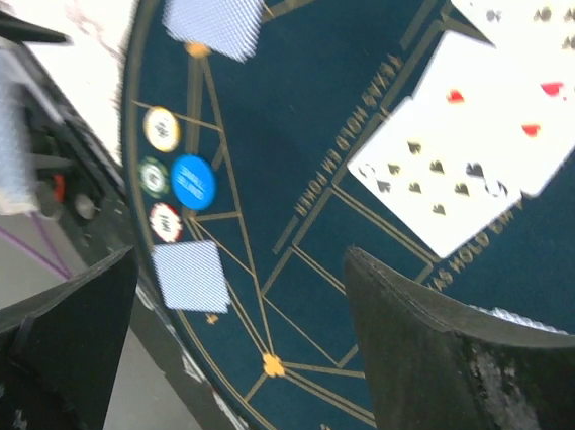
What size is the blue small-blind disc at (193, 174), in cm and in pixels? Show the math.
Actual size ≈ 5.0 cm
Edges: (193, 155), (193, 209)
Size in the image = 209 - 155 = 54 px
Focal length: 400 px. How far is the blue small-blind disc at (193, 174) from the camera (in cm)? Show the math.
Distance from the camera = focal length * actual size / size in the image = 400 * 5.0 / 54 = 37.0 cm
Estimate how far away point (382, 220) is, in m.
0.28
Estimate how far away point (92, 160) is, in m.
0.46
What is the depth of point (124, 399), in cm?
53.5
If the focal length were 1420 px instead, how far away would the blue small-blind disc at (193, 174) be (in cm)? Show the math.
Distance from the camera = focal length * actual size / size in the image = 1420 * 5.0 / 54 = 131.5 cm
